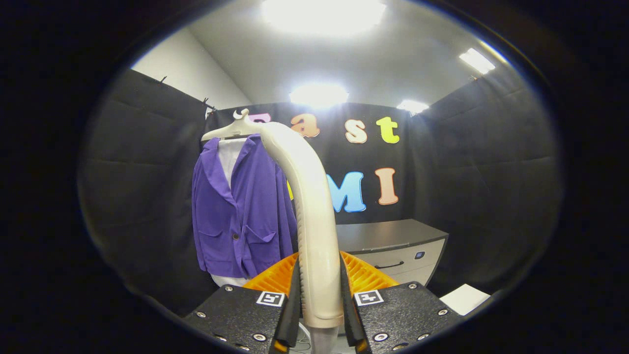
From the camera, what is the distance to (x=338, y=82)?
2.837 metres

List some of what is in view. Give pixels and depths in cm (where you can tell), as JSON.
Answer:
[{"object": "dark-topped cabinet", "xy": [393, 246], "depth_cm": 46.9}, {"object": "white hanger", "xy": [231, 129]}, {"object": "purple jacket", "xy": [241, 211], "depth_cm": 48.2}, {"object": "cream-white garment steamer", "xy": [309, 196], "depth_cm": 12.8}]

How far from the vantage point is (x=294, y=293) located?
74mm

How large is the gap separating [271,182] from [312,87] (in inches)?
141.71

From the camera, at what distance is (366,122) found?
1226mm

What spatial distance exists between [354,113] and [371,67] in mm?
2236

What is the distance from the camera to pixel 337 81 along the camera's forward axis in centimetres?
281.5

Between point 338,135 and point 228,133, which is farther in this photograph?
point 338,135

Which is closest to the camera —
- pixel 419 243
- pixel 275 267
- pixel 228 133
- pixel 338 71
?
pixel 275 267

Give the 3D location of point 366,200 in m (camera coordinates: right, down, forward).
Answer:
(0.340, 0.141, 1.133)

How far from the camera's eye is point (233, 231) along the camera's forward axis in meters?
0.469

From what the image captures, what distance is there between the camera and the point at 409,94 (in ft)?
9.153

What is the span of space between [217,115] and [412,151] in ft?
5.862

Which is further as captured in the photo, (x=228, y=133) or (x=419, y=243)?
(x=228, y=133)

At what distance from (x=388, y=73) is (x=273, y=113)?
9.174 feet

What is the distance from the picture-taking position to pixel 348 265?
0.349 feet

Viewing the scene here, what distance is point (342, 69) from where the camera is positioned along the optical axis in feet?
7.854

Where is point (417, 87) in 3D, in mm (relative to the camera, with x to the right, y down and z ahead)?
(2174, -2452, 2473)
